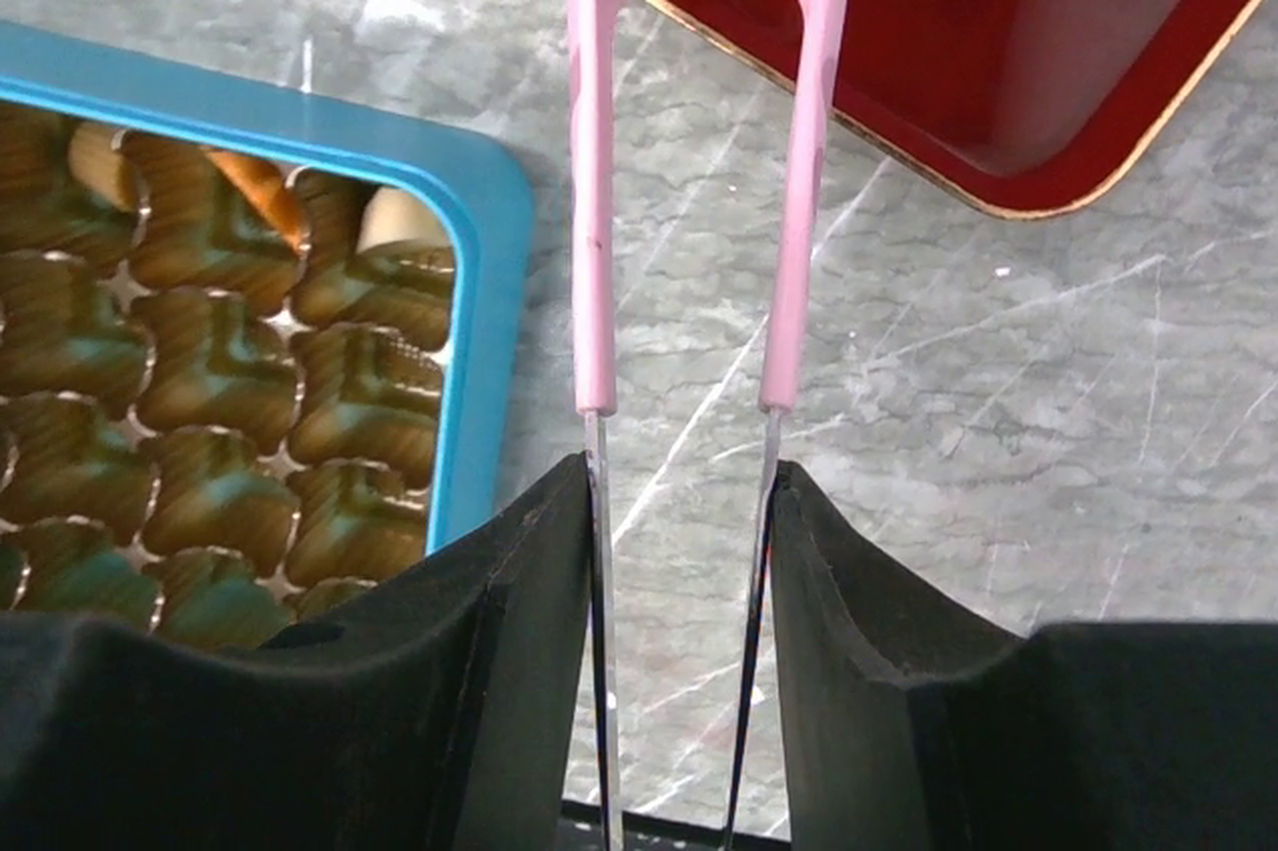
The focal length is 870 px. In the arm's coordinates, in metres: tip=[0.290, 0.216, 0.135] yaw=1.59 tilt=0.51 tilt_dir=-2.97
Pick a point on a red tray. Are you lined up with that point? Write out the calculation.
Red tray: at (1050, 9)
Spot straight below the gripper: (731, 277)
Offset right in the picture ≈ 0.084 m
Offset up in the picture ≈ 0.076 m
Picture right, in the arm's axes = (cos(yaw), sin(yaw)) = (cos(1.59), sin(1.59)) = (-0.019, 1.000)
Picture up, in the arm's axes = (-sin(yaw), cos(yaw)) = (-1.000, -0.019)
Move = offset right × picture right + offset up × picture up = 0.084 × (-0.019, 1.000) + 0.076 × (-1.000, -0.019) = (-0.078, 0.083) m
New position = tip + move = (0.290, 0.216) + (-0.078, 0.083) = (0.212, 0.299) m
Length of the move = √((-0.078)² + 0.083²) = 0.114 m
Lined up (within 0.02 m)? 0.114 ≥ 0.02, so no
